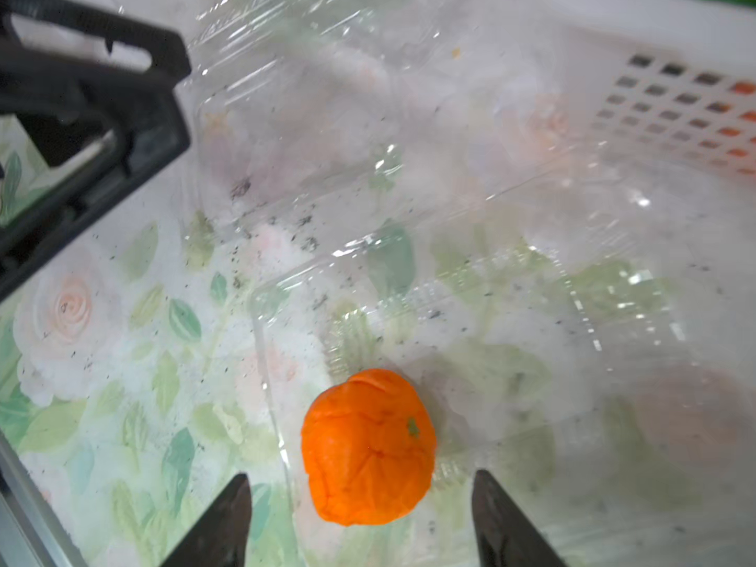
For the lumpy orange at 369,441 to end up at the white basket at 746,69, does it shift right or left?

right

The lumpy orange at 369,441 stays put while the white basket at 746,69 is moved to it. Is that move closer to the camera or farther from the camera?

farther

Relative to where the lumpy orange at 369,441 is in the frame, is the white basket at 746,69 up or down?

up

